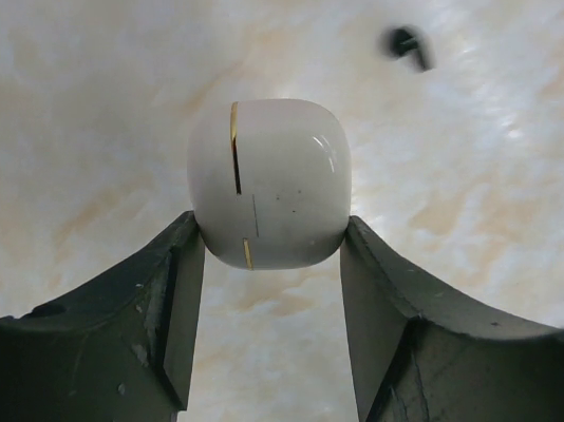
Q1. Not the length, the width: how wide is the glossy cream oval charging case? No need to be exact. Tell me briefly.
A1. Around 43 millimetres, I'd say.

